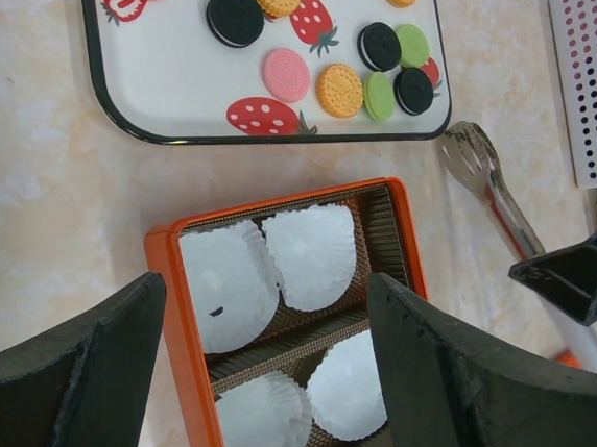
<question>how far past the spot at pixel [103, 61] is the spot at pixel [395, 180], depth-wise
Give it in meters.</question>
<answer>Roughly 0.070m</answer>
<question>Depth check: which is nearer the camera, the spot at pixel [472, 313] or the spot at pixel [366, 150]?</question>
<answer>The spot at pixel [366, 150]</answer>
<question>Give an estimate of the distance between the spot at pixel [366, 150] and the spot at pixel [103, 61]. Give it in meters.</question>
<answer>Roughly 0.239m</answer>
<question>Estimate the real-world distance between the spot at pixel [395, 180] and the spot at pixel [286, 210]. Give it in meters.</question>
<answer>Roughly 0.090m</answer>
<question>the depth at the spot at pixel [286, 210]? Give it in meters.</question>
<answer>Roughly 0.353m</answer>
